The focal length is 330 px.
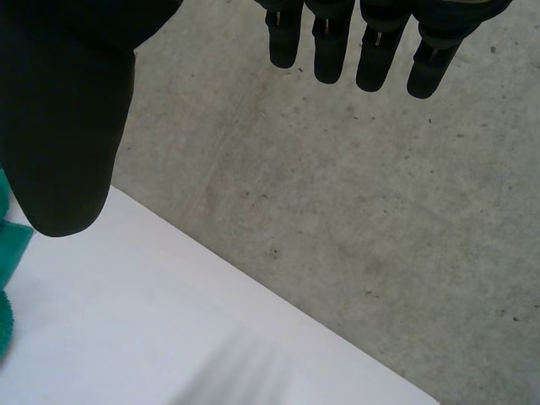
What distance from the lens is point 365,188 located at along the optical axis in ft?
2.104

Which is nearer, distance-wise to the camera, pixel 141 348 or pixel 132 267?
pixel 141 348

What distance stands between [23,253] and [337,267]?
1.706 feet

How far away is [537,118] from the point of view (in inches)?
21.94

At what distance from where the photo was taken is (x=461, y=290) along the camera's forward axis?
0.605 metres

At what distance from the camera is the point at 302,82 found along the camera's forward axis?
66.3cm

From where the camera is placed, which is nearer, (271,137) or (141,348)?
(141,348)

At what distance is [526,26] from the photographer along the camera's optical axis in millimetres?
554

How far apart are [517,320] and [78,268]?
0.722 meters

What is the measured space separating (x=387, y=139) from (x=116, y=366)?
0.556 meters

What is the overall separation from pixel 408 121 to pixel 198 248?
49.1 cm

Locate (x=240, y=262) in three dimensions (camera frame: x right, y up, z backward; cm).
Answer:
(-5.9, -13.7, -72.3)

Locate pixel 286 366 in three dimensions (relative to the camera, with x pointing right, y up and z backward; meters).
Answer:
(0.028, -0.244, -0.484)

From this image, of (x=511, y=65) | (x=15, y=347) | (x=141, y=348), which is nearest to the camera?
(x=15, y=347)

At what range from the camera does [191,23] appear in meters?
0.721

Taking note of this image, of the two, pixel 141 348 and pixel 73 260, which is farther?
pixel 73 260

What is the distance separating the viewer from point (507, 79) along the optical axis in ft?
1.856

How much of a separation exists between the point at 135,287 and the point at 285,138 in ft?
1.294

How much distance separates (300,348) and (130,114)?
0.630m

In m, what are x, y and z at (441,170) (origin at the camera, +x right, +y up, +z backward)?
(0.318, 0.053, -0.602)

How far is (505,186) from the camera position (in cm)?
57.5

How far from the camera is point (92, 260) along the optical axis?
1.582 ft

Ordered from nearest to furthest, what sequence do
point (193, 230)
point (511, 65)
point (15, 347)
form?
point (15, 347)
point (511, 65)
point (193, 230)
